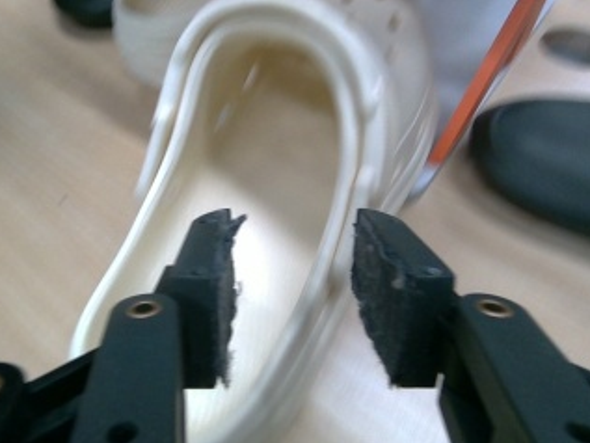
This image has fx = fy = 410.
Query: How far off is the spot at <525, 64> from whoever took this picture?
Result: 29.6 centimetres
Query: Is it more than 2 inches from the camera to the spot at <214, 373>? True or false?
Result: true
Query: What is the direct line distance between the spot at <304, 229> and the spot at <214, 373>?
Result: 14.6 centimetres
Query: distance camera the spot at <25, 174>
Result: 23.7 centimetres
